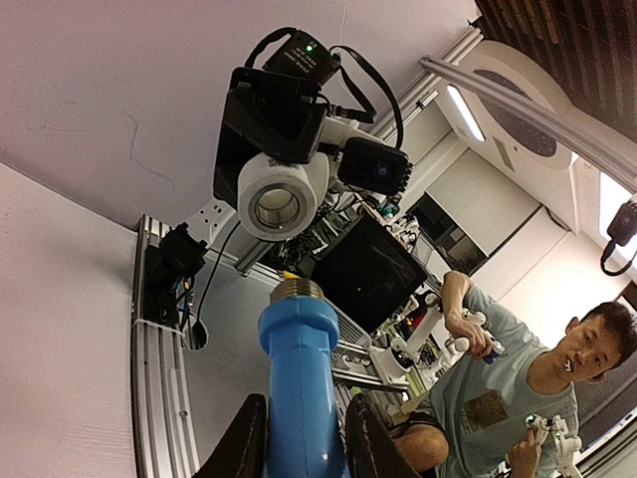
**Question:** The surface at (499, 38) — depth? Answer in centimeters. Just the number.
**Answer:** 220.9

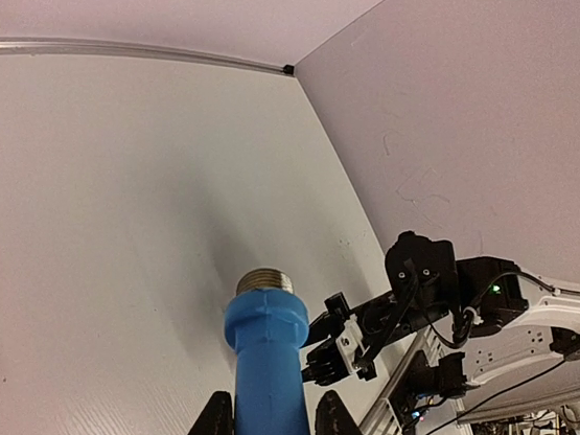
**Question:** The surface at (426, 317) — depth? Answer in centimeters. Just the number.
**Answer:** 35.6

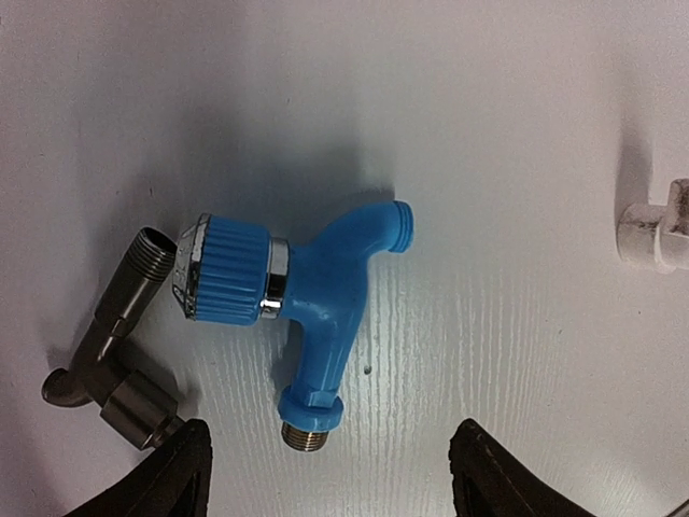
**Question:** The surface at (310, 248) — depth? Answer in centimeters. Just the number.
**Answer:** 13.0

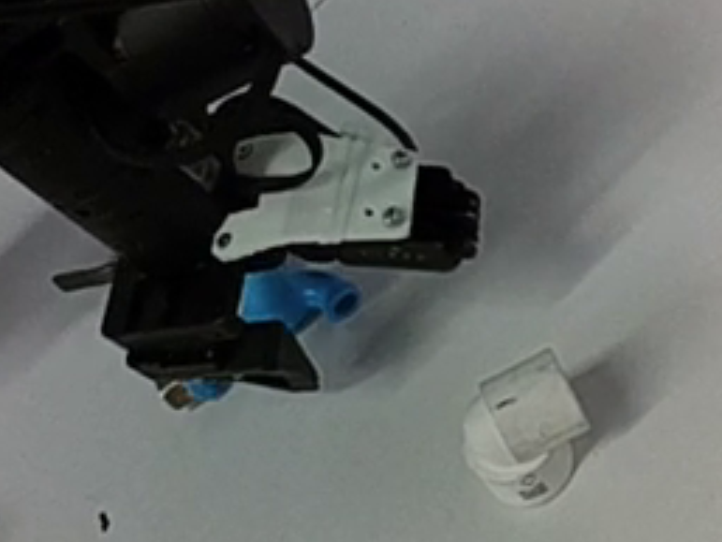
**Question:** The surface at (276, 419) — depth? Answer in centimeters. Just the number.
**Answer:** 45.7

